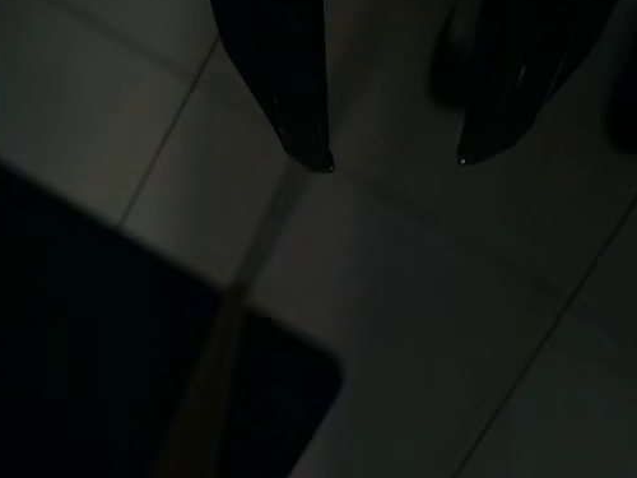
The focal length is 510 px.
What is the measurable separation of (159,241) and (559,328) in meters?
0.596

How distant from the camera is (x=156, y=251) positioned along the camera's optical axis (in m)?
0.758

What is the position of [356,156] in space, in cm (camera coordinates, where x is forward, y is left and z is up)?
(70.1, -5.3, 11.6)

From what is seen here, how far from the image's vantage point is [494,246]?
698 millimetres

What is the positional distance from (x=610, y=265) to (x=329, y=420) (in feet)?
1.549

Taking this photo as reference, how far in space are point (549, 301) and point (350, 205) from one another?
315 millimetres

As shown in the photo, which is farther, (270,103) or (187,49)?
(187,49)

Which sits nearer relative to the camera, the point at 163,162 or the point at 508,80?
the point at 508,80

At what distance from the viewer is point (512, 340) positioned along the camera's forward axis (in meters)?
0.719

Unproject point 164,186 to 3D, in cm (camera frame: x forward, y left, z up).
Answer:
(74.7, 22.2, 7.7)

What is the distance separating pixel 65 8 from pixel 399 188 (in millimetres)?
535

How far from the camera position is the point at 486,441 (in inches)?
29.73

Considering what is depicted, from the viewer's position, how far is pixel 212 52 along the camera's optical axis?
0.708 metres

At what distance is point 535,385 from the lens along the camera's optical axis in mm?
726

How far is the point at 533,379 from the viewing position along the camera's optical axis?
72.5cm

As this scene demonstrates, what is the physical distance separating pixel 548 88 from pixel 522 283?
0.681m

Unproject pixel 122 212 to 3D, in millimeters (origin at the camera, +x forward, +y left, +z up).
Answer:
(756, 285, 40)

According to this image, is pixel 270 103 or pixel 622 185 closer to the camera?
pixel 270 103

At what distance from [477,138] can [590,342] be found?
0.730 metres

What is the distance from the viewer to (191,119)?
0.727 metres

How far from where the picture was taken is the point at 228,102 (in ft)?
2.352
